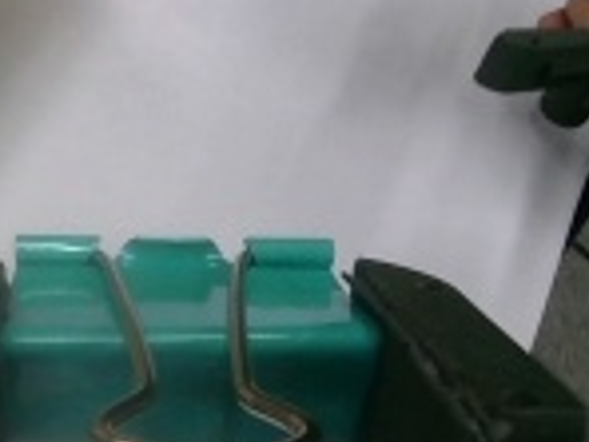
From this vantage point, how far off is the teal clip located at [181, 344], in cm?
=> Depth: 9.1 centimeters.
The spot at [109, 412] — depth, in cm?
=> It's roughly 8.6 centimeters from the lens.
Can you tell me which is farther away, the spot at [33, 153] or the spot at [451, 189]?
=> Farther: the spot at [451, 189]
In the actual world, the spot at [451, 189] is how far from the teal clip located at [181, 344], in cm?
=> Around 33.7 centimeters.
